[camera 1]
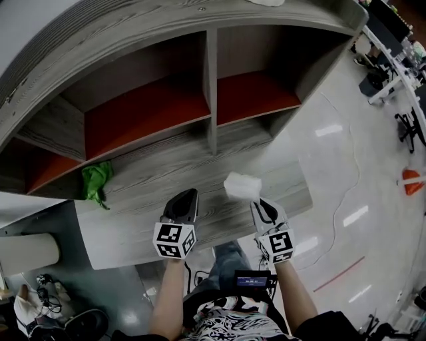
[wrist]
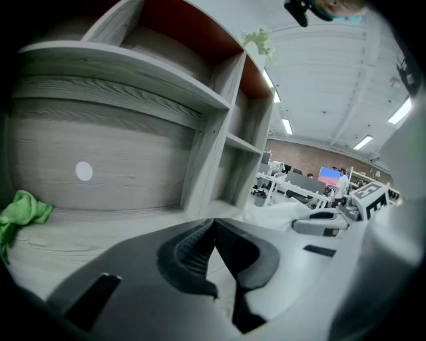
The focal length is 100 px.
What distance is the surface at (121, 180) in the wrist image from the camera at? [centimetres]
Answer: 21.2
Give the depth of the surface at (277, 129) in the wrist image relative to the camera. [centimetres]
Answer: 374.7
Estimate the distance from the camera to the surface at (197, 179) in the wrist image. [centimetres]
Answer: 28.4
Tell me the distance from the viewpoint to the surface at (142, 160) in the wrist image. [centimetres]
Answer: 23.9
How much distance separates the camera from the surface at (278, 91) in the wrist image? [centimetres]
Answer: 182.2
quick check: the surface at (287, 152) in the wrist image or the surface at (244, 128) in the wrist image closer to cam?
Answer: surface at (244, 128) in the wrist image
